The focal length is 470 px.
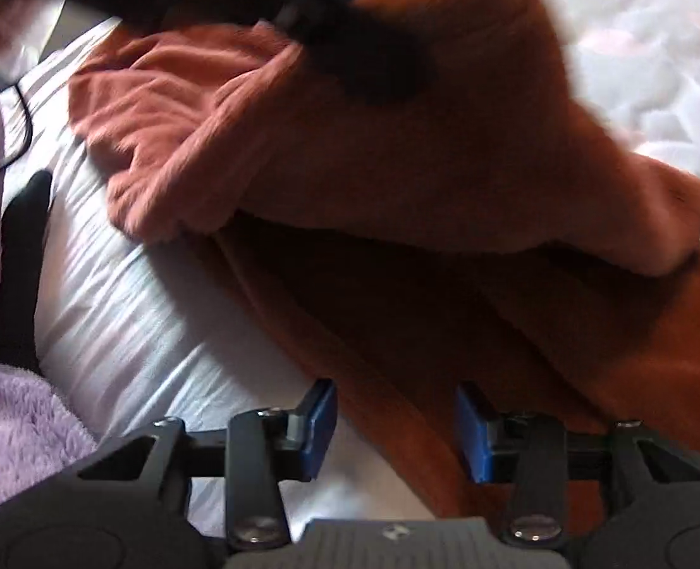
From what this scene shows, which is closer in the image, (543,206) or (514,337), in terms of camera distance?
(543,206)

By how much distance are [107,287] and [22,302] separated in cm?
8.6

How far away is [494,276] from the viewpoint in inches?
8.11

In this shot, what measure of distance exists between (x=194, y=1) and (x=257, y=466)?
8.4 centimetres

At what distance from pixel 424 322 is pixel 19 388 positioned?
202 millimetres

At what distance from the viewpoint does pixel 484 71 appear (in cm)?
11.3

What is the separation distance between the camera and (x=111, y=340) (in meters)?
0.266

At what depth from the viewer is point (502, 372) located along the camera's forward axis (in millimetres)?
190

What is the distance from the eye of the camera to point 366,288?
0.229 metres

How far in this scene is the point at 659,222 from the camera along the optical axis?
0.161 m

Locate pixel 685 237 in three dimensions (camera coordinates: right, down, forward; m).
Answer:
(0.145, -0.020, 0.167)

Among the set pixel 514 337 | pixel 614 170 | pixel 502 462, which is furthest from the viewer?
pixel 514 337

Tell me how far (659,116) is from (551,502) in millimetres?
345

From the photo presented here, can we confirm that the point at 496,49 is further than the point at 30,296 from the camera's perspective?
No

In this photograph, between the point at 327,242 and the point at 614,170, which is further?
the point at 327,242

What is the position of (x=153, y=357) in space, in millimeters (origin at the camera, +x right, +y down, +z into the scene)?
(-112, 41, 251)

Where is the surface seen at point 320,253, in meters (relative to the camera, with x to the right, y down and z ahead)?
(-0.015, -0.016, 0.243)

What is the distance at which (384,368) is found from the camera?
20.9cm

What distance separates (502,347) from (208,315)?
0.518 feet

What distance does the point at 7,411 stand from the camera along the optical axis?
0.171m

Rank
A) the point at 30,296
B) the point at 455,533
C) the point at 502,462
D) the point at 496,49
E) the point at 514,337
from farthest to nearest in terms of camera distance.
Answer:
the point at 30,296, the point at 514,337, the point at 496,49, the point at 502,462, the point at 455,533

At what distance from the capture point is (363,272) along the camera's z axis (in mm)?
233

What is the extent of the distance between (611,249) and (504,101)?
3.26 inches
